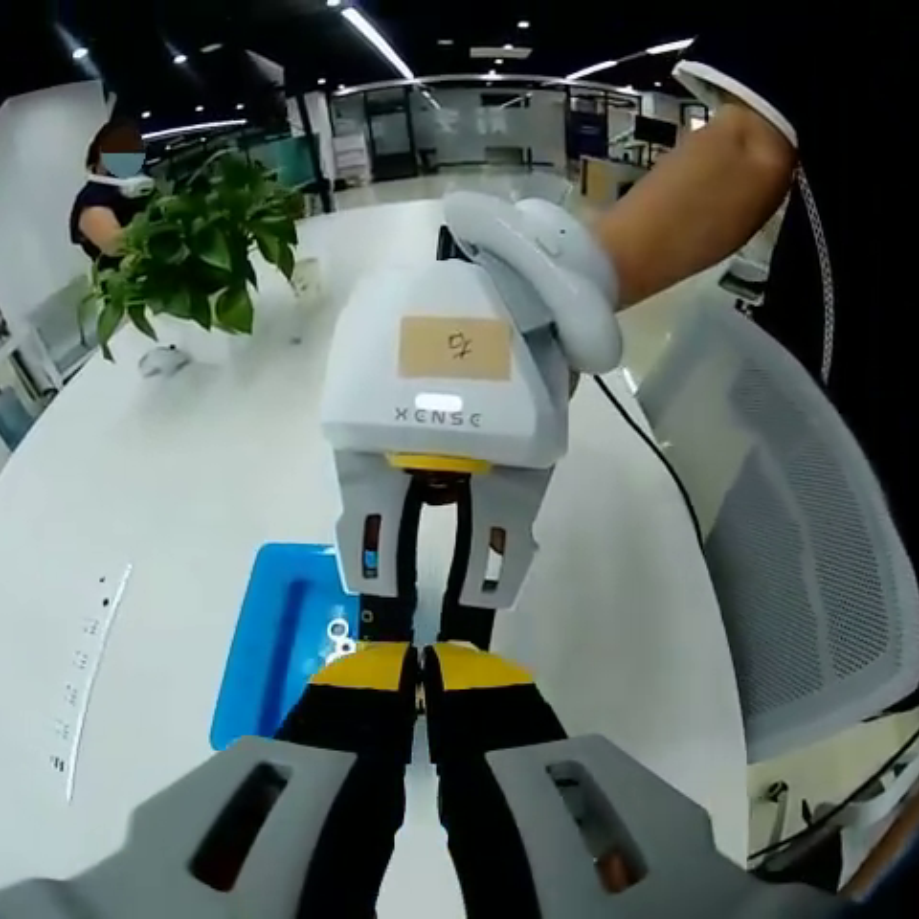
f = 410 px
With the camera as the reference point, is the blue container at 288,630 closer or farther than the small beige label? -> Farther
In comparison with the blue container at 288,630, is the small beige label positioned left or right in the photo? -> Right
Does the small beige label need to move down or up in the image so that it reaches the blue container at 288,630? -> Down
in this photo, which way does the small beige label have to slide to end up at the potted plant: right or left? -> Left
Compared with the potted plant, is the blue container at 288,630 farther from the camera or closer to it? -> Closer
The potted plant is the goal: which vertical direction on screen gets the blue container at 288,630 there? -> Up
